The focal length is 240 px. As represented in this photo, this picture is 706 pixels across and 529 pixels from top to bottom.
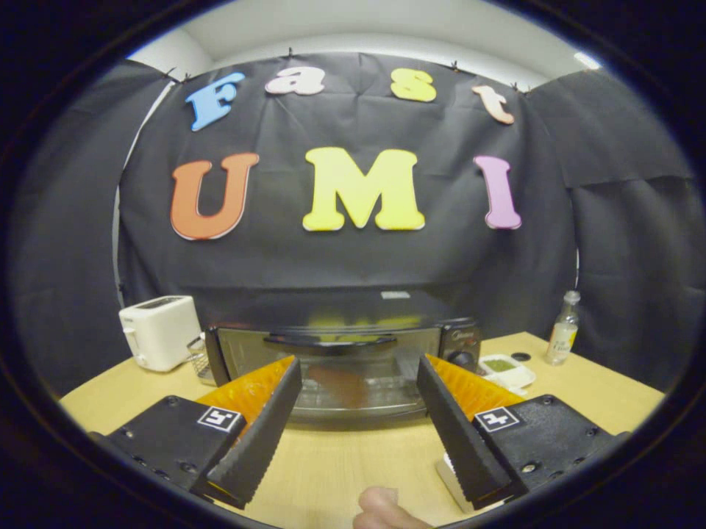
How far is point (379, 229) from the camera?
66.3 centimetres

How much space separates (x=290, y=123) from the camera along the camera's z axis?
2.103ft

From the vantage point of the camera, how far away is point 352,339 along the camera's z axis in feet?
0.800

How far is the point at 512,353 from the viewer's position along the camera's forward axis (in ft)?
1.511

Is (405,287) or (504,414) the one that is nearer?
(504,414)

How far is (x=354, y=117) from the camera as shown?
66.4 centimetres

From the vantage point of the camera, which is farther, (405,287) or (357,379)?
(405,287)

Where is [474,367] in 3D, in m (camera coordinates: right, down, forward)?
(0.152, 0.149, 0.242)

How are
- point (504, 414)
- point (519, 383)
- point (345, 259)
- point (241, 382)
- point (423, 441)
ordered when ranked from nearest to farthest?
point (504, 414) → point (241, 382) → point (423, 441) → point (519, 383) → point (345, 259)

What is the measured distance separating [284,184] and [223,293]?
407 mm

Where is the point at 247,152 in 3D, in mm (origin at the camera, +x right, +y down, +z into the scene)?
(-344, -415, 626)

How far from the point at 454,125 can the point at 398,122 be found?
225 mm

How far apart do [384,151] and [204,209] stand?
0.606m

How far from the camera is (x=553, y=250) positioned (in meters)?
0.682

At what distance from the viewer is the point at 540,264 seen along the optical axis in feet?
2.250

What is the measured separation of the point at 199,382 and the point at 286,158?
2.396 ft

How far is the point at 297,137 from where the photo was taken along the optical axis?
647mm
